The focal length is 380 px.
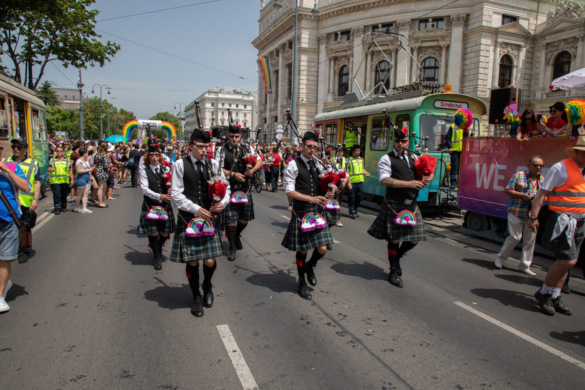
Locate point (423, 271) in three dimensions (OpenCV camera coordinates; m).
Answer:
(2.00, 1.17, 5.83)

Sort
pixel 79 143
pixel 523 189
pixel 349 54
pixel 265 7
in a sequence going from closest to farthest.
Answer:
pixel 523 189 < pixel 79 143 < pixel 349 54 < pixel 265 7

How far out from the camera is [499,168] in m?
7.74

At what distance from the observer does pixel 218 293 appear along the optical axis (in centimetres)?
471

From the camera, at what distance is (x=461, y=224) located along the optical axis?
9820 mm

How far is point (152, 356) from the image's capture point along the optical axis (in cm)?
326

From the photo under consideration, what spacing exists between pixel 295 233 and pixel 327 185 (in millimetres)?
701

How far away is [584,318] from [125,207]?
36.9 feet

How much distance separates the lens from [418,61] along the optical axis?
32656 millimetres

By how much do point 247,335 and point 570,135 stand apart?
6217 millimetres

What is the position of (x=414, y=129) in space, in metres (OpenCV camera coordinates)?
(3.27, -1.76, 10.20)

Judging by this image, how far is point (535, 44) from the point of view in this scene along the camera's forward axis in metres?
30.2

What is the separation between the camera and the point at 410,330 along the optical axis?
12.5ft

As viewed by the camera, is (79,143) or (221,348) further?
(79,143)

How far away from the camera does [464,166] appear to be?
342 inches

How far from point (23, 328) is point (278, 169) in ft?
44.8

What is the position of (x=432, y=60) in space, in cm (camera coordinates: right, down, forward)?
(1197, -1152, 3253)

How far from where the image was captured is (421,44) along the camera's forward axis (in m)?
32.0

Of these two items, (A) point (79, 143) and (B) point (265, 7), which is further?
(B) point (265, 7)

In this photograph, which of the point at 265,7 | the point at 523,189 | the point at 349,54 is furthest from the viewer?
the point at 265,7

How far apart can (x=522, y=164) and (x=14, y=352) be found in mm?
8085

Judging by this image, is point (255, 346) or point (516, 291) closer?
point (255, 346)

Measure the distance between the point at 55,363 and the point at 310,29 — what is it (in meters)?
39.8
